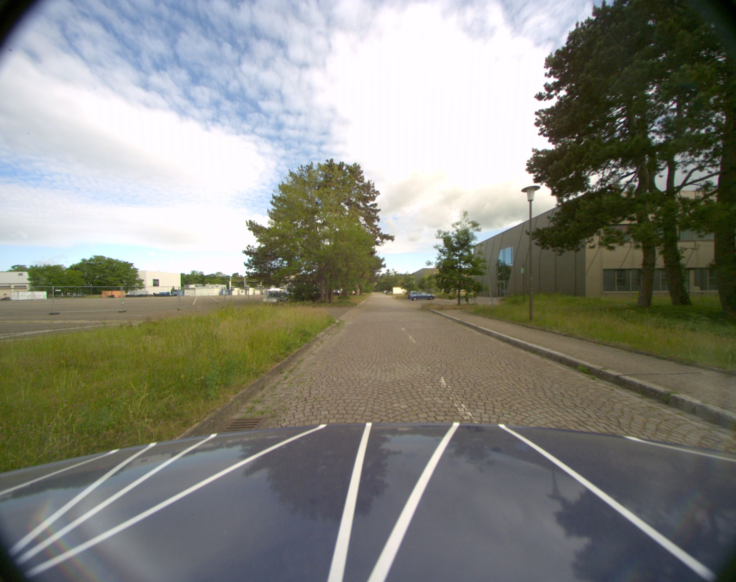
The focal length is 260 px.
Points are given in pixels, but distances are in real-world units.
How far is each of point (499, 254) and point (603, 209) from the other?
3170cm

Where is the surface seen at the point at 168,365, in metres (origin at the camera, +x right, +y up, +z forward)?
(-3.65, -1.31, 4.70)

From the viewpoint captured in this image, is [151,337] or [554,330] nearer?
[151,337]

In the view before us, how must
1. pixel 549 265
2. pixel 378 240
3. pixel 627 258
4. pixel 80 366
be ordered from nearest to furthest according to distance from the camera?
1. pixel 80 366
2. pixel 627 258
3. pixel 549 265
4. pixel 378 240

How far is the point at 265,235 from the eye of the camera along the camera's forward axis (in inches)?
1032

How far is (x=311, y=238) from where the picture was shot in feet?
92.9

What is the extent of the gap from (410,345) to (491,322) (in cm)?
644

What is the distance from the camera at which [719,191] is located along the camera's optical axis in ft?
30.0

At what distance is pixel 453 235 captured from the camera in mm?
21606

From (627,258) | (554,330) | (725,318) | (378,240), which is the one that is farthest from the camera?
(378,240)

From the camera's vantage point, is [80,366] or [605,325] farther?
[605,325]

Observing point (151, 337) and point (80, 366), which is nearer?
point (80, 366)

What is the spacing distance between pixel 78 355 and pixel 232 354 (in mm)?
2703

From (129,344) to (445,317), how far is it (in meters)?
14.0

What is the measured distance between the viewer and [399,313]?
18270 millimetres

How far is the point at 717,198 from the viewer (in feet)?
31.0

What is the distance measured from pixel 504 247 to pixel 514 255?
10.2 ft

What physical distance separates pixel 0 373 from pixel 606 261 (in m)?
33.7

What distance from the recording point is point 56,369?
4452mm

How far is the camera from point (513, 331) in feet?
31.8

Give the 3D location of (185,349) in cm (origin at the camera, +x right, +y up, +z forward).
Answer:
(-375, -114, 527)

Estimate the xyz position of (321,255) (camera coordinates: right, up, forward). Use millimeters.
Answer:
(-4249, 3450, 23012)

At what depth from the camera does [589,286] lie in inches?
922
